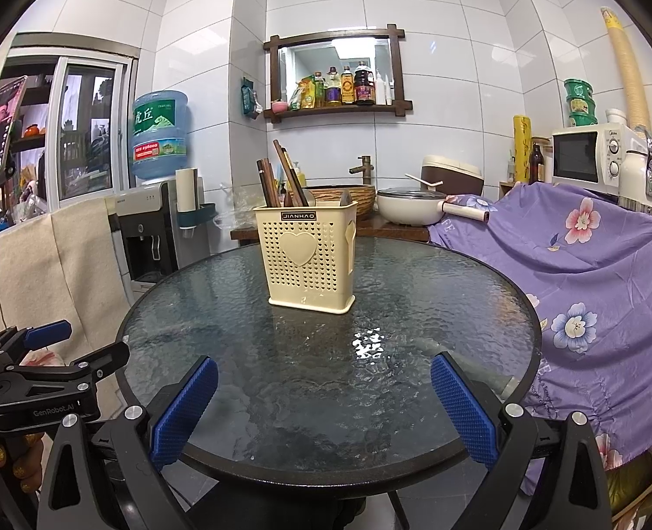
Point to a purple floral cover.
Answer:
(586, 290)

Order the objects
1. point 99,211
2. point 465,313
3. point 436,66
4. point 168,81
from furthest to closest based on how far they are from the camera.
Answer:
1. point 436,66
2. point 168,81
3. point 99,211
4. point 465,313

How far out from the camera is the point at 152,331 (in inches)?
13.53

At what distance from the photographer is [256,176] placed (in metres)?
1.267

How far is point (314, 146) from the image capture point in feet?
4.340

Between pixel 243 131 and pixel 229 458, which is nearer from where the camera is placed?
pixel 229 458

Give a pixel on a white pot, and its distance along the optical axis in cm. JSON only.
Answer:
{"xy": [408, 206], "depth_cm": 91.1}

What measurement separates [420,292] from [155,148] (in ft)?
3.463

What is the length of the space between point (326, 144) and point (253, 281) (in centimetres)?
103.9

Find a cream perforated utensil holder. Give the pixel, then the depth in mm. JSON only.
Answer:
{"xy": [309, 260], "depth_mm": 371}

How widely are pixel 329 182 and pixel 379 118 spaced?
441 millimetres

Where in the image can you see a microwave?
[586,155]

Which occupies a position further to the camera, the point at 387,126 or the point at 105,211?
the point at 387,126

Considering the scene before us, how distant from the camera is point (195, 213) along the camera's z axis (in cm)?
92.3

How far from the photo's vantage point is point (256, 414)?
210 millimetres

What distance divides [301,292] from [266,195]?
160mm

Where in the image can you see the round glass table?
(435,299)

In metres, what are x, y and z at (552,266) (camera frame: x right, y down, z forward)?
(0.647, -0.007, 0.563)

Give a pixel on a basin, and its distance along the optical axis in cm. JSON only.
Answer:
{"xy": [364, 199], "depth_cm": 103.1}

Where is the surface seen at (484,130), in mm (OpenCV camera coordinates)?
(837, -724, 1108)

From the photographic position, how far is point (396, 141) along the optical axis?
4.056 ft

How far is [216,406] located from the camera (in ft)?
0.712

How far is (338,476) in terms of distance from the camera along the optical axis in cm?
14.7
